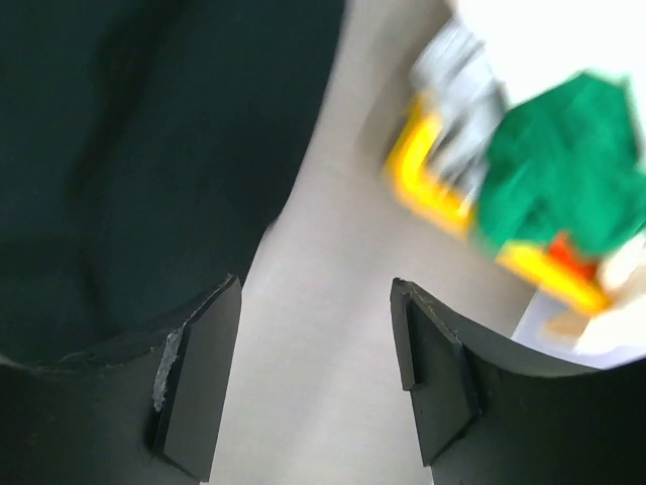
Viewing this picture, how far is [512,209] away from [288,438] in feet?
0.77

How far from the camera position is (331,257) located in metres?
0.29

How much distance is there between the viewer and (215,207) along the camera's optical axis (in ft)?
0.85

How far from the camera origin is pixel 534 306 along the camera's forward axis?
1.171 ft

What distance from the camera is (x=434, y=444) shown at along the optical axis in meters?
0.10

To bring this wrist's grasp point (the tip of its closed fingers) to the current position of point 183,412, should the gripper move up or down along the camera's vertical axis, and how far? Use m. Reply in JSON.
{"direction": "down", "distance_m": 0.021}

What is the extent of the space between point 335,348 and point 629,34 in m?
0.26

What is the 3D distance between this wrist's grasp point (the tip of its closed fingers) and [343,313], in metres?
0.16

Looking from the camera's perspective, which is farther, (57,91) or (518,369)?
(57,91)

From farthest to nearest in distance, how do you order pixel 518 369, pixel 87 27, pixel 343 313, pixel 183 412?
pixel 343 313 → pixel 87 27 → pixel 183 412 → pixel 518 369

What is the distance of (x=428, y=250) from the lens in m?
0.32

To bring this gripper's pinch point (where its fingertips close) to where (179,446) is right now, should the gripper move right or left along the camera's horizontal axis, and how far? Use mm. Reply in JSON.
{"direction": "left", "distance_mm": 30}

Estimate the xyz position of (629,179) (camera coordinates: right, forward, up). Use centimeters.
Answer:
(17.2, 22.0, 3.5)

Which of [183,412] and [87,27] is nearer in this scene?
[183,412]

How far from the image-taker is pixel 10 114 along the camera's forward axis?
22.2cm

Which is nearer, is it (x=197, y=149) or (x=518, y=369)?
(x=518, y=369)

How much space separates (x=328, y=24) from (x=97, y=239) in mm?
204

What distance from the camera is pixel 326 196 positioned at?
285 mm

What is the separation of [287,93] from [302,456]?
27.4 centimetres

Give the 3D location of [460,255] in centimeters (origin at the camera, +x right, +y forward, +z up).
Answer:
(11.2, 32.6, -1.1)

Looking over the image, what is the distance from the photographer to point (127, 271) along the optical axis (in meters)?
0.25

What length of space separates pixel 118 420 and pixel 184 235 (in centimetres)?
20.4

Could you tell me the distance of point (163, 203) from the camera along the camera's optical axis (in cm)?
25.0

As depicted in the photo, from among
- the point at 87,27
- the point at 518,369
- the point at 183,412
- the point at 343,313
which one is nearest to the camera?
the point at 518,369

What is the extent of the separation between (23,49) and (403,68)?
23.5 centimetres

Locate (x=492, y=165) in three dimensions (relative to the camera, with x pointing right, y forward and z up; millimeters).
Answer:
(101, 238, 46)

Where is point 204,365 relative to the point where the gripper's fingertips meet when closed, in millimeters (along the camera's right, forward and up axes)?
(-29, -45, -15)
